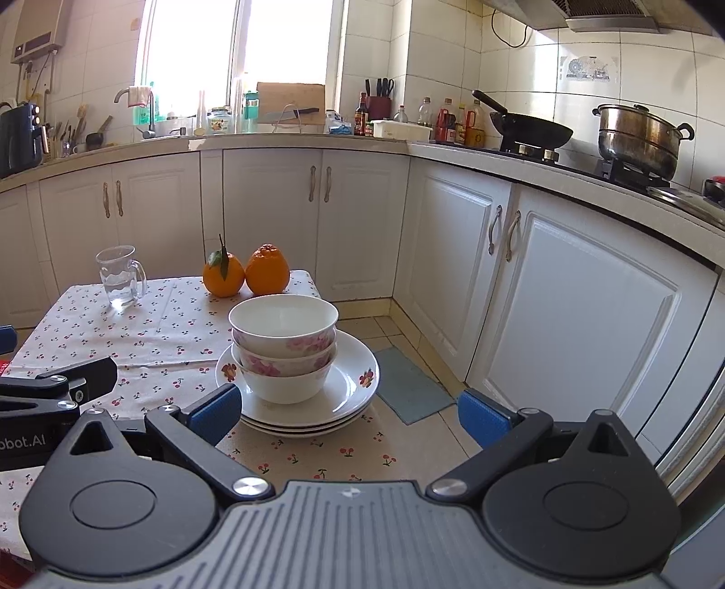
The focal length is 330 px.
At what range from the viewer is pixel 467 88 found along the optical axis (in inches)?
55.56

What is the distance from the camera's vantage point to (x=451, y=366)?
116.2cm

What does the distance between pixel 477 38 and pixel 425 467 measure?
6.619 feet

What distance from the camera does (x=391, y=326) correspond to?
1.581 metres

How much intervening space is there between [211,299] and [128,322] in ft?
0.526

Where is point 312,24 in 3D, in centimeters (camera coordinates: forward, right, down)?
(133.4, -20.9, -156.3)

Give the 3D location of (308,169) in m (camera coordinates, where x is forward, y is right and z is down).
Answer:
(1.216, -0.165, -0.548)

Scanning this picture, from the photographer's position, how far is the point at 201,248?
1239 millimetres

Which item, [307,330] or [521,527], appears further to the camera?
[307,330]

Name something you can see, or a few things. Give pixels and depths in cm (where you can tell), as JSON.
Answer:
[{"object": "cherry-print cloth", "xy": [150, 345], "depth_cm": 43.9}, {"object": "glass mug", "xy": [120, 277]}, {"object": "green mat", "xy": [408, 385], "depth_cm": 123.1}]

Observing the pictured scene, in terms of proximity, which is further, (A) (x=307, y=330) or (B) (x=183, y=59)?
(B) (x=183, y=59)

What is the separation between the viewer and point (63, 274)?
1.060 meters

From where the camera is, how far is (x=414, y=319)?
141.7 centimetres

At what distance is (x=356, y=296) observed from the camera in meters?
1.566

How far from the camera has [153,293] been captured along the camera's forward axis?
0.573 m

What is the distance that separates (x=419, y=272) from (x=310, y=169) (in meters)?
0.596

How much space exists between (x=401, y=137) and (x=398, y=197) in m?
0.265

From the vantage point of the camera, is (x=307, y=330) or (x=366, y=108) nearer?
(x=307, y=330)
